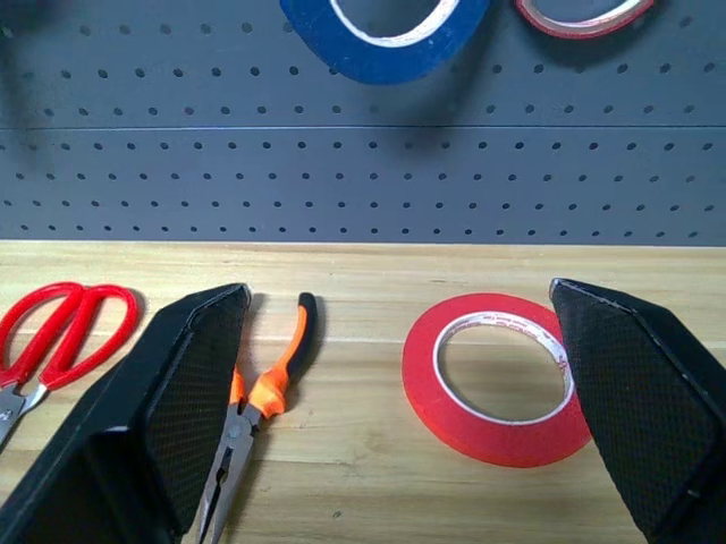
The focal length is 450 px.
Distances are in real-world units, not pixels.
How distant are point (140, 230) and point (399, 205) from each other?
0.211 metres

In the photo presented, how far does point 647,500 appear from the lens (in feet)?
0.227

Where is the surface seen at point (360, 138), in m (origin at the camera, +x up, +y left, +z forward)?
(0.089, -0.002, 0.297)

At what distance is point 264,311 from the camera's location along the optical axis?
307 millimetres

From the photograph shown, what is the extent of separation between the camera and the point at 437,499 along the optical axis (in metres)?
0.213

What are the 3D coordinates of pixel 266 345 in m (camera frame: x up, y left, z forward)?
(-0.047, 0.058, 0.284)

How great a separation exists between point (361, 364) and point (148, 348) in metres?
0.211

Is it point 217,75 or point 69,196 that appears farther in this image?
point 69,196

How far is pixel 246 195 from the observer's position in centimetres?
33.2

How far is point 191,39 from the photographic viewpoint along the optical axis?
0.256 m

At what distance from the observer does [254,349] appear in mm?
282

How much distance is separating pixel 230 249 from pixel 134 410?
30.9 centimetres

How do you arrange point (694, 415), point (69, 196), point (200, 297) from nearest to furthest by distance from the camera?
point (694, 415) → point (200, 297) → point (69, 196)

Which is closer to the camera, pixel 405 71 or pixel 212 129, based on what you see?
pixel 405 71

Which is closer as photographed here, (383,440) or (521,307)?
(383,440)

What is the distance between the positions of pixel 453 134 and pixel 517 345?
0.465 ft

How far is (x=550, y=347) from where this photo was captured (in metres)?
0.271

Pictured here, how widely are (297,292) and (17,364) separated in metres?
0.178

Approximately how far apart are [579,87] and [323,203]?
7.21 inches

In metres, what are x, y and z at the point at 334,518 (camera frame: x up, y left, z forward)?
(-0.116, 0.011, 0.208)

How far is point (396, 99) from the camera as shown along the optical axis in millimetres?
276

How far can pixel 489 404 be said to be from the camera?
0.249 meters

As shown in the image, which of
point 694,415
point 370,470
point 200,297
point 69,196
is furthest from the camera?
point 69,196
